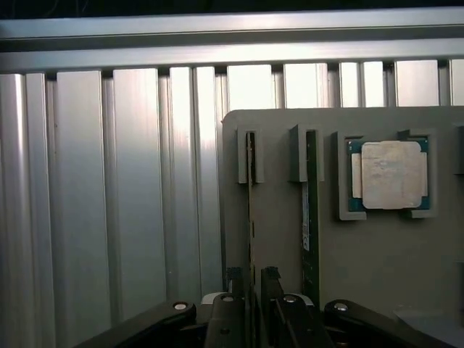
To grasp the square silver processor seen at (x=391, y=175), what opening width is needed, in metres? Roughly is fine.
~0.04 metres

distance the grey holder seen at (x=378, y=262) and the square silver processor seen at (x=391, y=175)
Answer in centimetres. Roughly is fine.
~6 centimetres

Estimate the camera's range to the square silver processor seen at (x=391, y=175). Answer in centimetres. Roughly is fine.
~18 centimetres

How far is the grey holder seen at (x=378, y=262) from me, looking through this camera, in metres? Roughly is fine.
~0.19 metres

